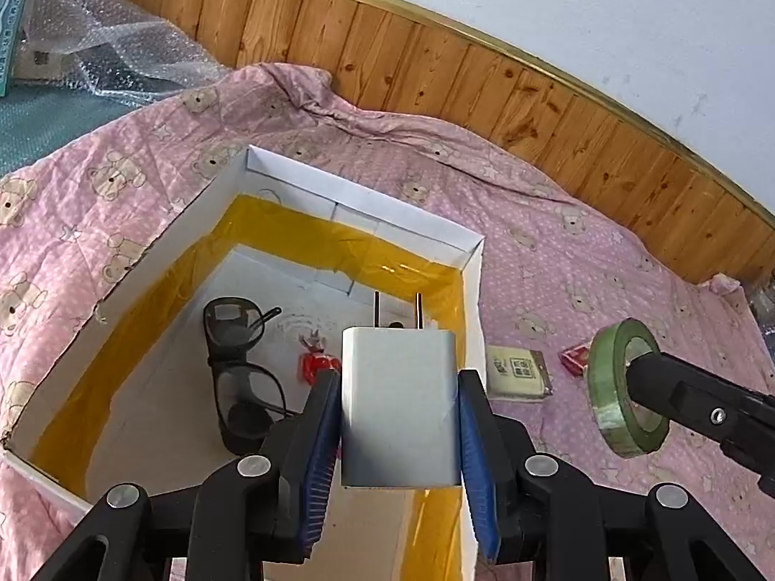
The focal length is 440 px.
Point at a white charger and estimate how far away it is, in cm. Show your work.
Pixel: (397, 382)
Edge pixels: (341, 390), (455, 391)
Apparent size = √((455 − 341)² + (391 − 390)²) = 114 px
Actual size ≈ 2.9 cm
Distance from the camera = focal length × actual size ÷ apparent size = 440 × 2.9 ÷ 114 = 11.2 cm
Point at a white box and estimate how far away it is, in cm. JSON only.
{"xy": [369, 577], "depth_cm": 24.9}
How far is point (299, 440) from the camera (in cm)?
8.9
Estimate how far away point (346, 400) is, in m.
0.11
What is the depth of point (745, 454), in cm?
9.0
